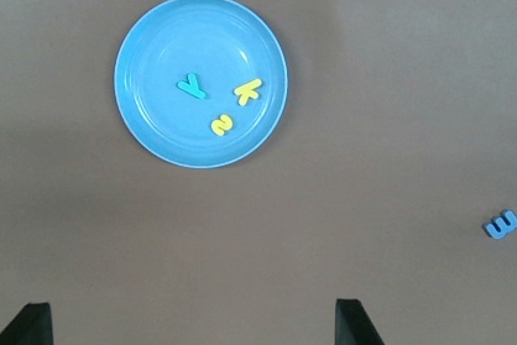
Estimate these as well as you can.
Question: How far off is the blue plate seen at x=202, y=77 from the hand's fingertips in cm? Digits only.
Answer: 41.8

